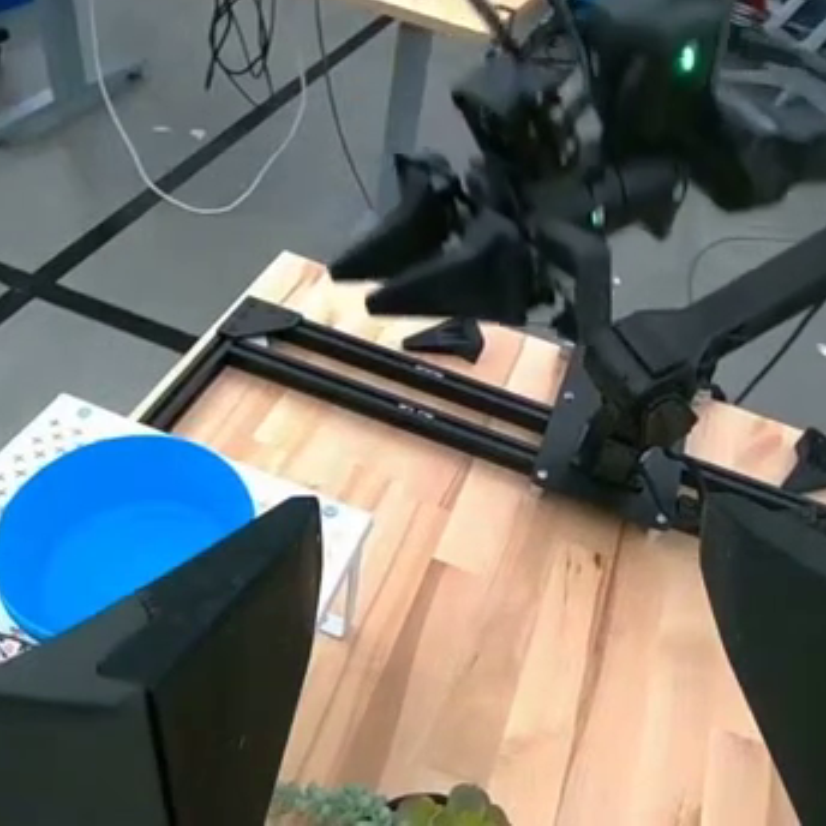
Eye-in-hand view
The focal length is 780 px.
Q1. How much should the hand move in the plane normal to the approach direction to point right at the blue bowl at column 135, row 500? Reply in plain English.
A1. To center the blue bowl at column 135, row 500 on the tool axis, the gripper moves 18.5 cm to the left and 14.4 cm down.

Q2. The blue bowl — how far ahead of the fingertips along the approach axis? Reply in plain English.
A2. Only counting the approach direction, the blue bowl is forward of the fingertip plane by 29.0 cm.

